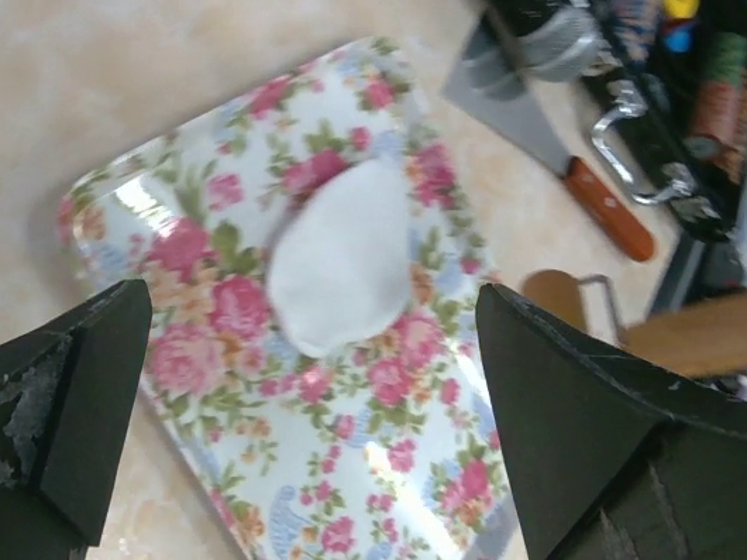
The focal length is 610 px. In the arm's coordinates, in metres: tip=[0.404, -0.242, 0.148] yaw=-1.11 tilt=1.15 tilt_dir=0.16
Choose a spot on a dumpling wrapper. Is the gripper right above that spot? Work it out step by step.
Dumpling wrapper: at (337, 274)
Spot straight below the gripper: (137, 315)
Offset right in the image ≈ 0.093 m
Offset up in the image ≈ 0.022 m
Image right, in the arm's axes = (cos(yaw), sin(yaw)) = (cos(-1.11), sin(-1.11)) = (0.445, -0.896)
Image up, in the arm's axes = (-sin(yaw), cos(yaw)) = (0.896, 0.445)
Move = offset right × image right + offset up × image up = 0.093 × (0.445, -0.896) + 0.022 × (0.896, 0.445) = (0.061, -0.074) m
Target = tip + move = (0.404, -0.242) + (0.061, -0.074) = (0.465, -0.316) m
Distance to move = √(0.061² + (-0.074)²) = 0.096 m
Lined up (within 0.02 m)? 0.096 ≥ 0.02, so no
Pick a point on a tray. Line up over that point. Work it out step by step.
Tray: at (337, 447)
Spot straight below the gripper: (137, 315)
Offset right in the image ≈ 0.106 m
Offset up in the image ≈ -0.063 m
Image right, in the arm's axes = (cos(yaw), sin(yaw)) = (cos(-1.11), sin(-1.11)) = (0.445, -0.896)
Image up, in the arm's axes = (-sin(yaw), cos(yaw)) = (0.896, 0.445)
Move = offset right × image right + offset up × image up = 0.106 × (0.445, -0.896) + (-0.063) × (0.896, 0.445) = (-0.009, -0.123) m
Target = tip + move = (0.404, -0.242) + (-0.009, -0.123) = (0.395, -0.365) m
Distance to move = √((-0.009)² + (-0.123)²) = 0.123 m
Already lined up (within 0.02 m)? 0.123 ≥ 0.02, so no
